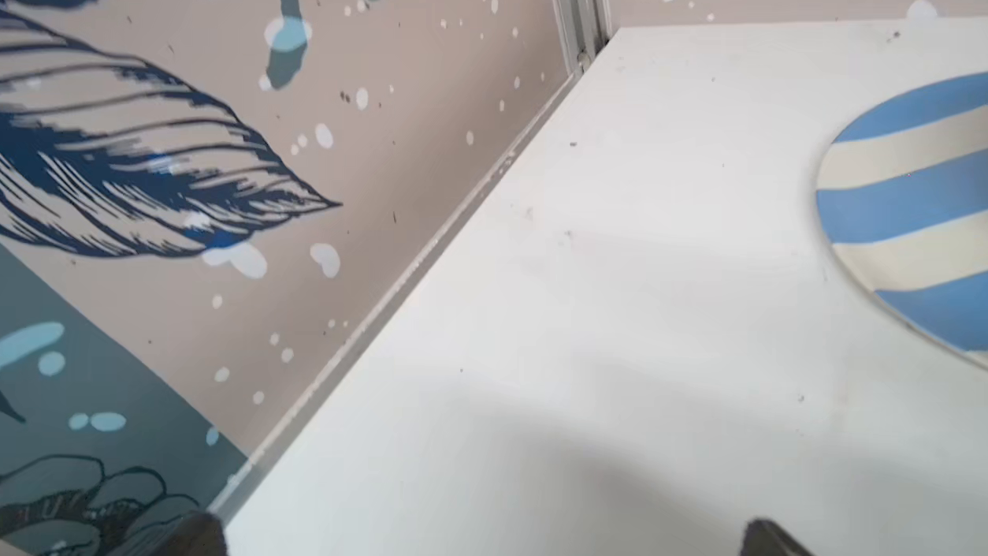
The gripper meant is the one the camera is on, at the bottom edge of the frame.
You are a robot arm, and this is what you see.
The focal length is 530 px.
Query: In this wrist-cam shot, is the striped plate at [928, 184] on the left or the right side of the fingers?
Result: right
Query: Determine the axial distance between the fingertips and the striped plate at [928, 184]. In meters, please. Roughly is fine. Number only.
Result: 0.18
